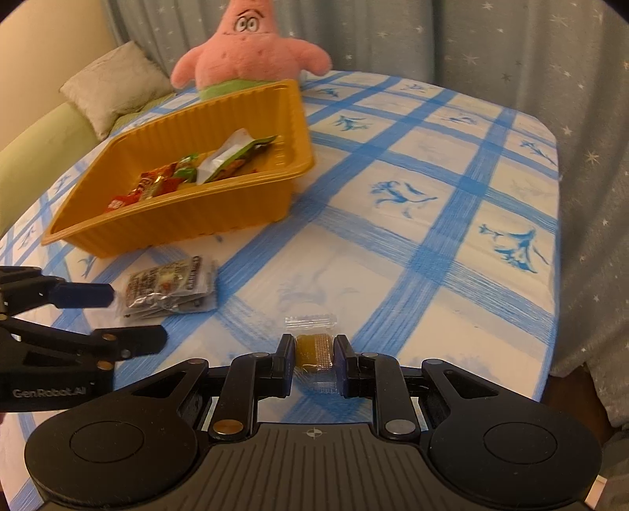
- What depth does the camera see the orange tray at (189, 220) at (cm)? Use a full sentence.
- The z-distance from the camera to the orange tray at (189, 220) is 22.5 centimetres.
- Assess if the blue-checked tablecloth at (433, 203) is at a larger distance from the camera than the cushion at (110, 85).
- no
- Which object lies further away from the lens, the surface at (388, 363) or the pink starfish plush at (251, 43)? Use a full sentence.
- Of the surface at (388, 363) and the pink starfish plush at (251, 43), the more distant from the viewpoint is the pink starfish plush at (251, 43).
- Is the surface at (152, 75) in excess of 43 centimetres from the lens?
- yes
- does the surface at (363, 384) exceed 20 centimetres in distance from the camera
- no
